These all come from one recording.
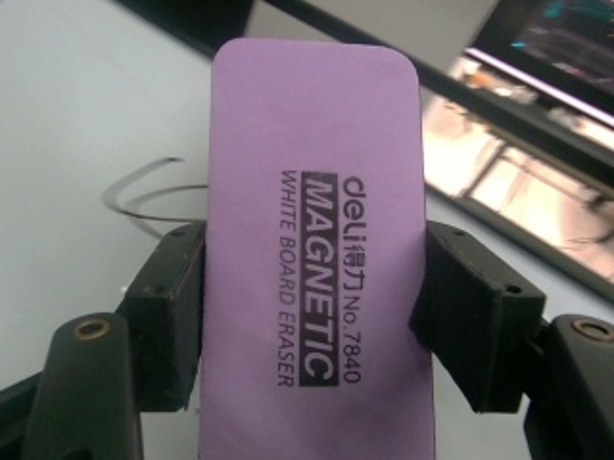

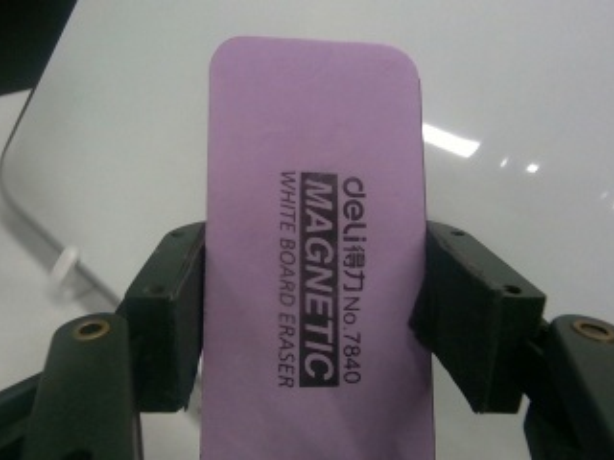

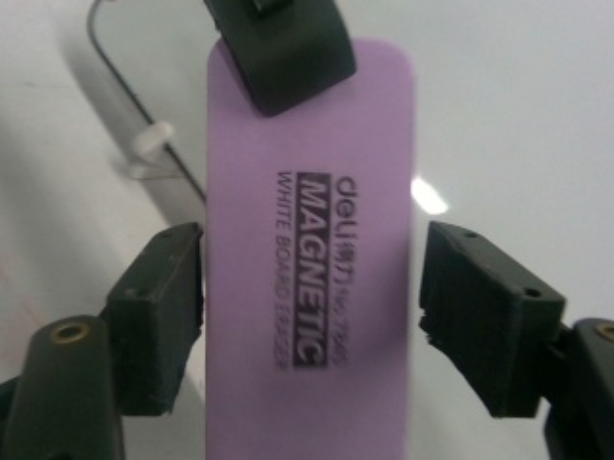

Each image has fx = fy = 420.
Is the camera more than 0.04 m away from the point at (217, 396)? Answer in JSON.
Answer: {"estimate": true}
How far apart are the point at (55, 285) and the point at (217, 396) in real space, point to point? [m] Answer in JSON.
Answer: {"estimate_m": 0.1}
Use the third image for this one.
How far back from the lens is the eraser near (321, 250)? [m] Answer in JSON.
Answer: {"estimate_m": 0.1}
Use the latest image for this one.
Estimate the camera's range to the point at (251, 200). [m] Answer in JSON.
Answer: {"estimate_m": 0.1}
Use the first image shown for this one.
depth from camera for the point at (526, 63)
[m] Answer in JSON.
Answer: {"estimate_m": 1.4}
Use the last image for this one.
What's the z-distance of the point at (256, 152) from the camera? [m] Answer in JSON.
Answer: {"estimate_m": 0.1}
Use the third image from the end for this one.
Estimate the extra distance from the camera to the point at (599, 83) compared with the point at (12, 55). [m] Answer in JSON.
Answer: {"estimate_m": 1.2}
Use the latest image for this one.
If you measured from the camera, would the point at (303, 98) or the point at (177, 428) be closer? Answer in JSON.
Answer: {"estimate": "point at (303, 98)"}
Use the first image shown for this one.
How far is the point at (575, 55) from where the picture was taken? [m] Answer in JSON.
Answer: {"estimate_m": 1.4}
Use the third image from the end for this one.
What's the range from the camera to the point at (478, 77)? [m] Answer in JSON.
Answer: {"estimate_m": 1.5}
